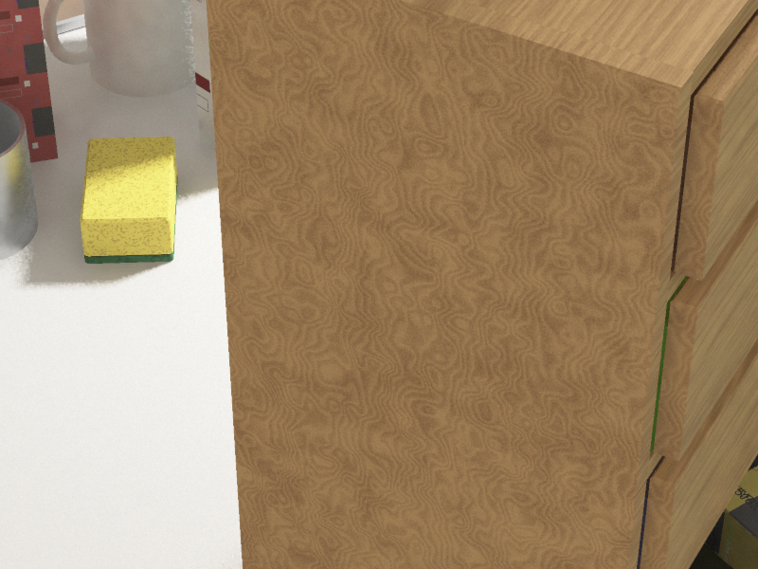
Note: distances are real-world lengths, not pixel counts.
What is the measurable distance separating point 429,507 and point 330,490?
57mm

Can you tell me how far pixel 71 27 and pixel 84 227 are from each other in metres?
0.294

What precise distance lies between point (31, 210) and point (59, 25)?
0.824ft

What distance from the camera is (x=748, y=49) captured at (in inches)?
32.90

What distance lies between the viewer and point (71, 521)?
1.346 m

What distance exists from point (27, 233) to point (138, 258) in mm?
84

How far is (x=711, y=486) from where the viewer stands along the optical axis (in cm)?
100.9

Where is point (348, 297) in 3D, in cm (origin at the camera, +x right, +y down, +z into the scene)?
(-1.4, 0.6, 95.4)

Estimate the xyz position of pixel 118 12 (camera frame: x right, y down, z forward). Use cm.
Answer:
(-19.6, -20.4, 163.2)

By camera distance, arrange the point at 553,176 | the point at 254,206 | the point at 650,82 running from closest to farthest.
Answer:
the point at 650,82
the point at 553,176
the point at 254,206

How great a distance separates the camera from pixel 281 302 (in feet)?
3.211

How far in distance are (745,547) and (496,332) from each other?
0.289 metres

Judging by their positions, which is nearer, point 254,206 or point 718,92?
point 718,92

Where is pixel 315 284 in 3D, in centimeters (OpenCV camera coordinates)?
(-2.8, 0.0, 96.0)

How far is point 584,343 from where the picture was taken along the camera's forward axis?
0.897m

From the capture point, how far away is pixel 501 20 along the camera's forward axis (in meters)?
0.826

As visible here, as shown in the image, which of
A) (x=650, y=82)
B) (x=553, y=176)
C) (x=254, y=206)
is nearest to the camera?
(x=650, y=82)

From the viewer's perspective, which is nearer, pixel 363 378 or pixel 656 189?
pixel 656 189

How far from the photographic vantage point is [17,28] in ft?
5.054

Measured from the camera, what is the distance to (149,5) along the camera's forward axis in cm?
162.7

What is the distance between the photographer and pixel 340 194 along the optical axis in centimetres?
91.8

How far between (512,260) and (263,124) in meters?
0.121

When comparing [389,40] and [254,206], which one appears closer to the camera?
[389,40]
